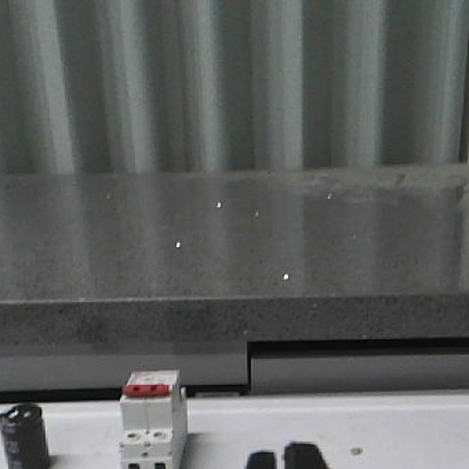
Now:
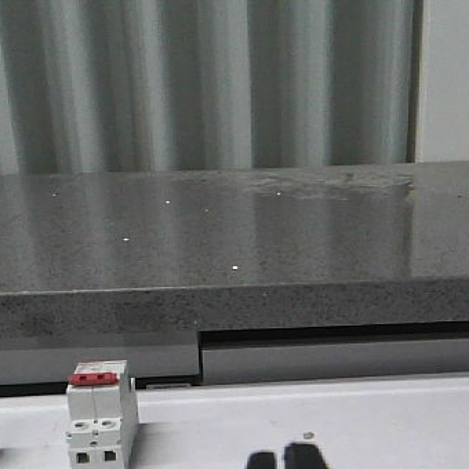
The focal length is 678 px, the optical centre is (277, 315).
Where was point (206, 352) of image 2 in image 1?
[255, 362]
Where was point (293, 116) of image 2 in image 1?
[344, 115]
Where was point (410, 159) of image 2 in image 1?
[463, 159]
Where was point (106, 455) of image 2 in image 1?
[157, 467]
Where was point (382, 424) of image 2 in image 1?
[432, 440]
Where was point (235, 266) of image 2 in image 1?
[285, 275]
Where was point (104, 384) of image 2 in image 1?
[156, 395]
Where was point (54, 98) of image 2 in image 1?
[109, 98]
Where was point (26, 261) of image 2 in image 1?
[82, 267]
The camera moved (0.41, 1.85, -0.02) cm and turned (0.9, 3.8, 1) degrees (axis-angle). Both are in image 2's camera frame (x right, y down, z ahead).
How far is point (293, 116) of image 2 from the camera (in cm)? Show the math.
In image 1: (344, 115)
Lens distortion: small
Without the rotation = (344, 115) rotated by (-0.9, -3.8, -1) degrees = (295, 127)
Parallax in y = 127 - 116 = 11 px
Pixels from centre = 127 - 315 = -188 px
Depth = (focal length * move down - pixels from centre * move ahead) / parallax = (678 * 1.85 - (-188) * (-0.02)) / 11 = (1254.3 - 3.76) / 11 = 1250.54 / 11 = 113.7 cm
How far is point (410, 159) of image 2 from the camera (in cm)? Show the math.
In image 1: (463, 159)
Lens distortion: small
Without the rotation = (463, 159) rotated by (-0.9, -3.8, -1) degrees = (412, 170)
Parallax in y = 170 - 159 = 11 px
Pixels from centre = 170 - 315 = -145 px
Depth = (focal length * move down - pixels from centre * move ahead) / parallax = (678 * 1.85 - (-145) * (-0.02)) / 11 = (1254.3 - 2.9) / 11 = 1251.4 / 11 = 113.8 cm
